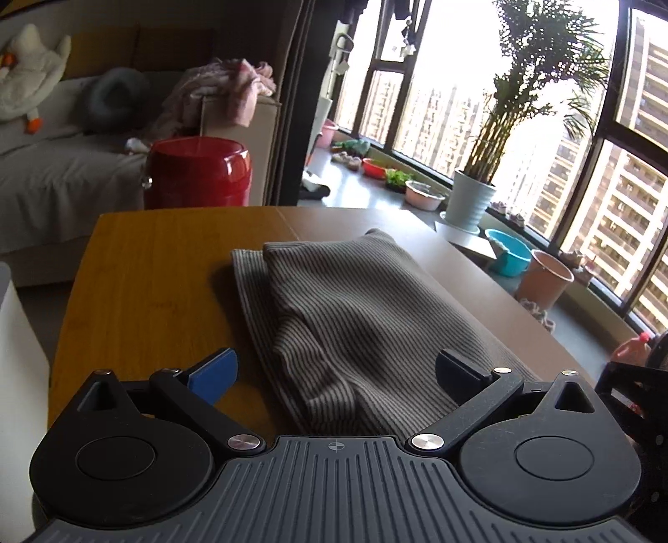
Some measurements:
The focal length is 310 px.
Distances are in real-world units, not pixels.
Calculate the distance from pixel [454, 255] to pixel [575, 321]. They're about 1640 mm apart.
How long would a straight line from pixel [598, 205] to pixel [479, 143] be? ~899 mm
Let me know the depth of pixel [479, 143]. Around 1803 mm.
